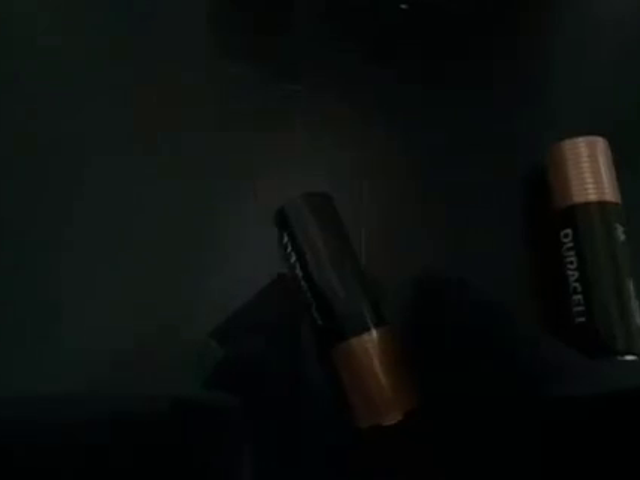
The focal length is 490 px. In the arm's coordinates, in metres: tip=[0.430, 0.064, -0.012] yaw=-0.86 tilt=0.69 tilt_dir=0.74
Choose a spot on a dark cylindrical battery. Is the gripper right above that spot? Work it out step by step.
Dark cylindrical battery: at (317, 245)
Where the gripper would land: (352, 293)
Offset right in the picture ~ -0.008 m
Offset up in the picture ~ 0.008 m
Picture right, in the arm's axes = (cos(yaw), sin(yaw)) = (cos(-0.86), sin(-0.86)) = (0.652, -0.758)
Picture up, in the arm's axes = (-sin(yaw), cos(yaw)) = (0.758, 0.652)
Move = offset right * picture right + offset up * picture up = -0.008 * (0.652, -0.758) + 0.008 * (0.758, 0.652) = (0.001, 0.011) m
Target = tip + move = (0.430, 0.064) + (0.001, 0.011) = (0.431, 0.075) m
Distance to move = sqrt(0.001**2 + 0.011**2) = 0.011 m
Lined up (within 0.02 m)? 0.011 < 0.02, so yes
